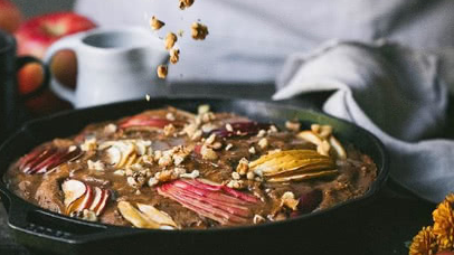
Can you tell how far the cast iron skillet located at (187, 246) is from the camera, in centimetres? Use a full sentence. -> The cast iron skillet located at (187, 246) lies at roughly 90.5 cm from the camera.
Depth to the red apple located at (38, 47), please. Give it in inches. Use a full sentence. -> Measured from the camera, the red apple located at (38, 47) is 52.6 in away.
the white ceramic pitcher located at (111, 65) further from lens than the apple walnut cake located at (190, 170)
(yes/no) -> Yes
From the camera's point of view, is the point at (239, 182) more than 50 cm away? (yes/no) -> Yes
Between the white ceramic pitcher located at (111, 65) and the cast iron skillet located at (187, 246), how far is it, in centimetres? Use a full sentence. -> As the crow flies, the cast iron skillet located at (187, 246) to the white ceramic pitcher located at (111, 65) is 29.7 cm.
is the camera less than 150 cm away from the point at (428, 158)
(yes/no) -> Yes
